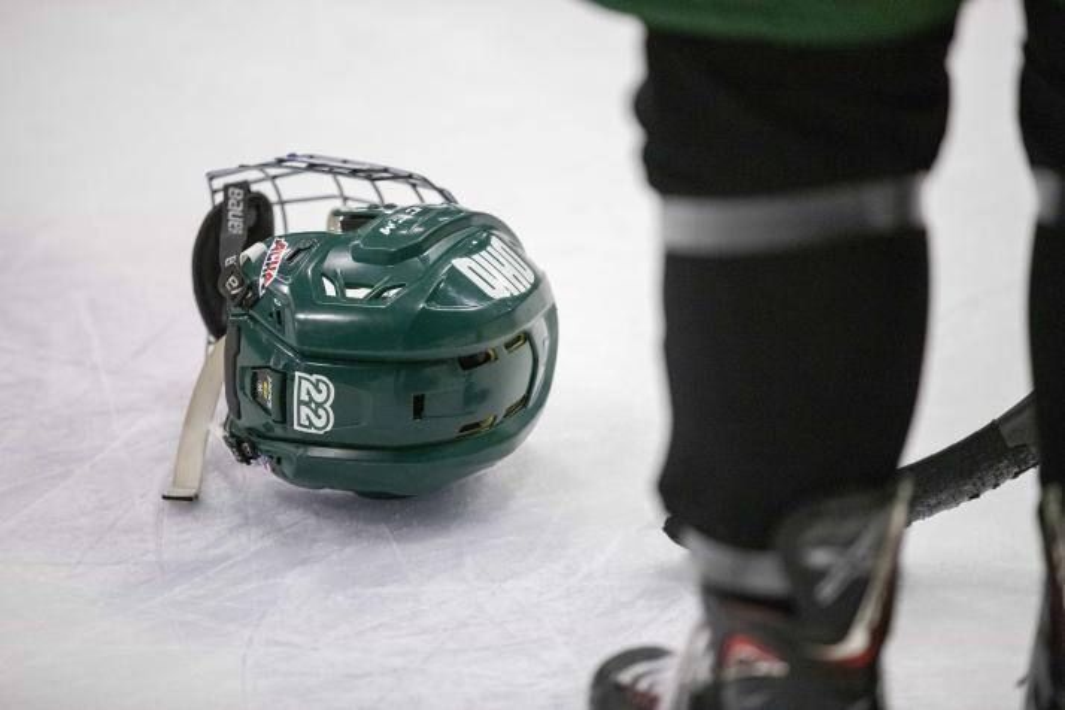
Given the hockey stick seen at <961, 466> and the spot at pixel <956, 296>, the farther one from the lens is the spot at pixel <956, 296>.
The camera is separated from the green hockey helmet by 1.55m.
Measured point to point, the spot at pixel <956, 296> and the green hockey helmet seen at <382, 340> are 0.66m apart.
Between the spot at pixel <588, 240> and the spot at pixel <403, 466>, the one that comes first in depth is the spot at pixel <403, 466>.
